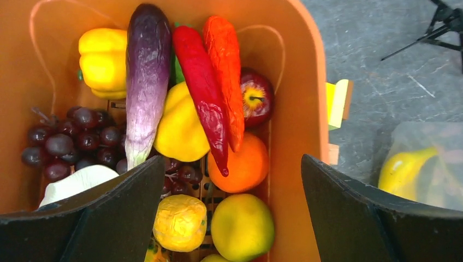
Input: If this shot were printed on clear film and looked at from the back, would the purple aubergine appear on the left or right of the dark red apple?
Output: right
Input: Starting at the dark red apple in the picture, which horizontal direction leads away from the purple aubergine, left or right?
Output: right
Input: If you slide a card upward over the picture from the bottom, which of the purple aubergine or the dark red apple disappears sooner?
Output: the dark red apple
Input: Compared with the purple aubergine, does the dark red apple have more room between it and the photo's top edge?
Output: yes
